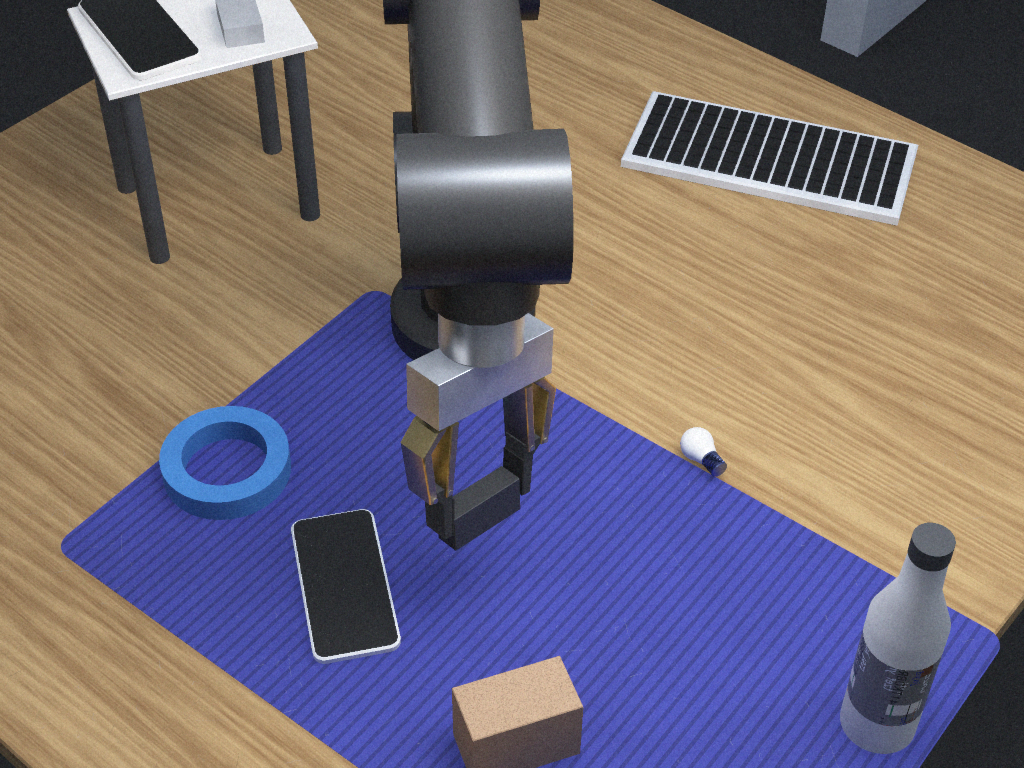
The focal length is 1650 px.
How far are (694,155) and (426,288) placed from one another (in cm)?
70.6

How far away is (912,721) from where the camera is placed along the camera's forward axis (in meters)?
1.262

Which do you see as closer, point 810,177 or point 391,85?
point 810,177

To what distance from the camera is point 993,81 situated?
127.67 inches

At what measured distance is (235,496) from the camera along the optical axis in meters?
1.432

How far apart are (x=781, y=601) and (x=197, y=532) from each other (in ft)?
1.661

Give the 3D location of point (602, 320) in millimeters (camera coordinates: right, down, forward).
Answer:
(89, -63, 1623)

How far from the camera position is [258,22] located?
5.097 ft

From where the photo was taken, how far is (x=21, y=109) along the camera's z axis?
315.6 cm

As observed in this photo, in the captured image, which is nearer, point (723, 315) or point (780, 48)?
point (723, 315)

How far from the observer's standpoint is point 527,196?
1.094 meters

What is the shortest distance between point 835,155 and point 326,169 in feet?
1.807

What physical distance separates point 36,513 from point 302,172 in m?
0.450

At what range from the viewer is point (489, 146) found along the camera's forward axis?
3.644ft

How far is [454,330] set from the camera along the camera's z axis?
1.175 meters

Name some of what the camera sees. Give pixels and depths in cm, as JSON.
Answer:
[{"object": "phone", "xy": [344, 586], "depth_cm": 138.5}]

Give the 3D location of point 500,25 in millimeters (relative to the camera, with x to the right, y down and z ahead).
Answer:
(-8, -255, 1172)
